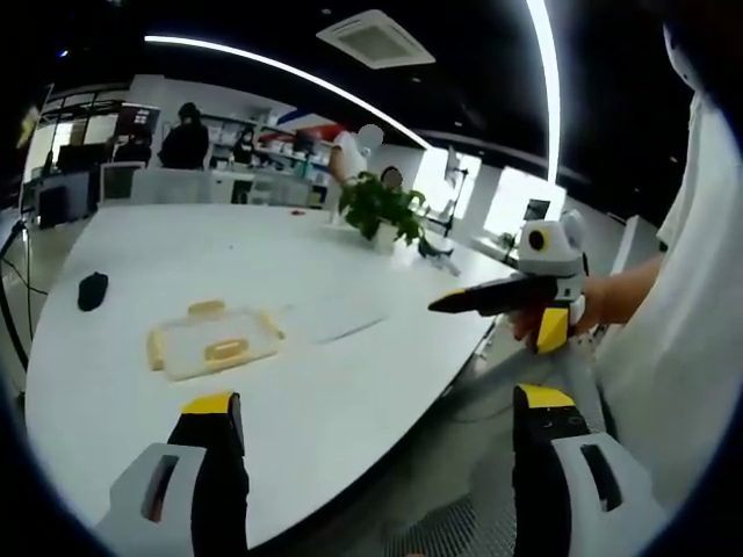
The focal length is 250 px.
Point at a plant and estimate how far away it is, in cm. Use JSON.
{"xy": [373, 203], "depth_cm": 87.2}
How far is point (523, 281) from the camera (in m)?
0.257
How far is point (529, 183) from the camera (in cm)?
434.6
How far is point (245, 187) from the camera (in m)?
2.572
